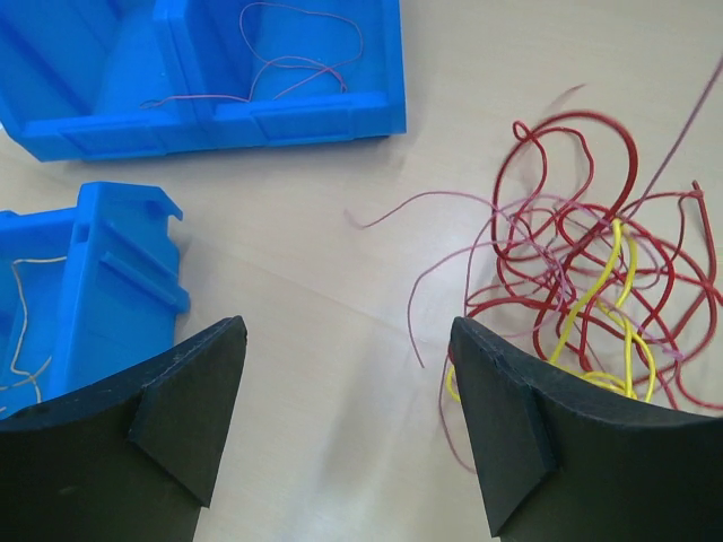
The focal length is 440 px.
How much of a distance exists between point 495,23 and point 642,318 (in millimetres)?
295

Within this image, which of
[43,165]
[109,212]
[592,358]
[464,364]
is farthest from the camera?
[43,165]

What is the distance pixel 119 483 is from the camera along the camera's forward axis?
7.5cm

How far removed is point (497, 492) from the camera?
103 millimetres

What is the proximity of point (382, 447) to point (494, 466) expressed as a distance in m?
0.18

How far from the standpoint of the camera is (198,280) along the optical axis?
0.33 metres

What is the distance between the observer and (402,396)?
0.932ft

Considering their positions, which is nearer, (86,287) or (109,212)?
(86,287)

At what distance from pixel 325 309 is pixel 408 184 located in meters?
0.12

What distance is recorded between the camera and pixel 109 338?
0.751 ft

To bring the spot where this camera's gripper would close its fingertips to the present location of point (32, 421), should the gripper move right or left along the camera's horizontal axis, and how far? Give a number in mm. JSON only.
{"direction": "left", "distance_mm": 44}

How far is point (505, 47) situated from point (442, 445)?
34.1 cm

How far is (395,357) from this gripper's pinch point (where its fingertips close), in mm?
152

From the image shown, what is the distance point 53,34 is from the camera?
368 millimetres

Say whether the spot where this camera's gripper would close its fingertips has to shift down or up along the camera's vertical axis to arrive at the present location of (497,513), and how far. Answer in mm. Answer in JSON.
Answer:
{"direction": "down", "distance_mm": 39}

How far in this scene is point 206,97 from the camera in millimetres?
313

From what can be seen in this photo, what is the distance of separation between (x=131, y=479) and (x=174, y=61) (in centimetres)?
29.9

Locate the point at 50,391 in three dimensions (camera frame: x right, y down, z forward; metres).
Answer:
(-0.138, 0.050, 0.192)

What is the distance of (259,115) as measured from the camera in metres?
0.32

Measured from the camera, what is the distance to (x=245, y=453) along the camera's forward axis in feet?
0.92

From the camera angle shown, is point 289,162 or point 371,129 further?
point 289,162

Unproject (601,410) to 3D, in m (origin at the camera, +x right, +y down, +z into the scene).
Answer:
(0.038, 0.022, 0.071)

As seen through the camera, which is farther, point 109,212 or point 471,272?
point 471,272

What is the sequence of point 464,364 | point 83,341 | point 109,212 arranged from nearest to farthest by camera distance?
point 464,364 < point 83,341 < point 109,212

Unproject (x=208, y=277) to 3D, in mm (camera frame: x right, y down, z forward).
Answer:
(-118, 0, 333)

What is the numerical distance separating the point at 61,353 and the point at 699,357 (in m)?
0.36

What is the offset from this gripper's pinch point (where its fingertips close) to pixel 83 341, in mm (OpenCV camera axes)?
(-127, 14, 56)
